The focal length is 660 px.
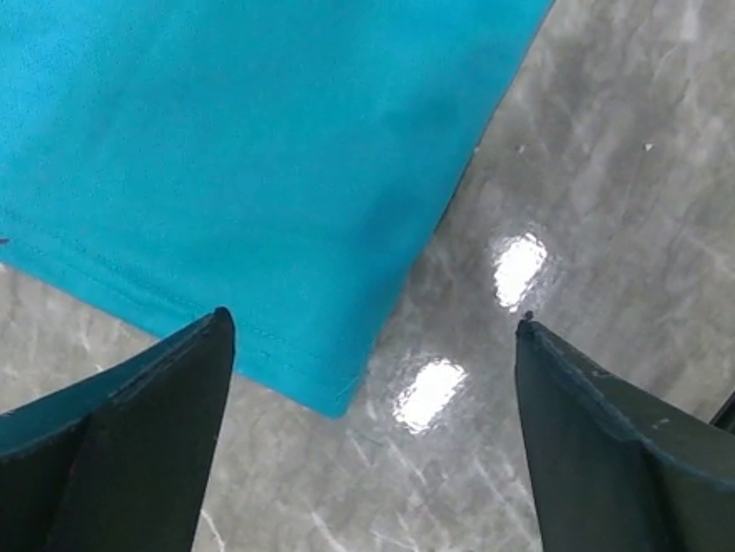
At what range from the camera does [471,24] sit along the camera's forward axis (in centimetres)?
21.6

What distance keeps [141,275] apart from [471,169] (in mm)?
125

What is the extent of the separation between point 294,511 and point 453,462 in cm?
6.5

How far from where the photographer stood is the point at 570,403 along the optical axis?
10.0 cm

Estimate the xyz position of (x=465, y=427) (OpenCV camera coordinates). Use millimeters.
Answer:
(37, 57, 246)

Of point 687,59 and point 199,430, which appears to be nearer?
point 199,430

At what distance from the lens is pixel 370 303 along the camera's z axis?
9.38 inches

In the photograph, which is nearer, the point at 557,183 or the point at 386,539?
the point at 557,183

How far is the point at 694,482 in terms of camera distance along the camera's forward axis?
0.061 meters

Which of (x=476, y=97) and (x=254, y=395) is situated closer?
(x=476, y=97)

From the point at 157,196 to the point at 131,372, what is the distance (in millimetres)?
140

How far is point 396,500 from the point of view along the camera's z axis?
9.99 inches

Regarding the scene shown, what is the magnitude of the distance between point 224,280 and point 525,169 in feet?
0.375

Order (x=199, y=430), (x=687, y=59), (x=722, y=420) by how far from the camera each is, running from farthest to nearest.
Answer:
(x=722, y=420), (x=687, y=59), (x=199, y=430)

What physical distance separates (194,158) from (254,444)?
0.357ft

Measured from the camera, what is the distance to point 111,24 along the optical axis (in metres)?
0.224

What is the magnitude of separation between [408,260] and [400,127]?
4.7 cm

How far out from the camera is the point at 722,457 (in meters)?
0.073

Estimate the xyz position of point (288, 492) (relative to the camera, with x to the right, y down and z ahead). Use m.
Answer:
(-0.030, 0.083, 0.256)

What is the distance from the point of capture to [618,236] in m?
0.228

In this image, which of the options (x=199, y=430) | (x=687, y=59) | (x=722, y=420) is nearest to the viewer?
(x=199, y=430)

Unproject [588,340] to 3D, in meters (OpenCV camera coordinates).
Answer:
(0.081, 0.024, 0.236)

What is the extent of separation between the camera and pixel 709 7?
0.693 ft
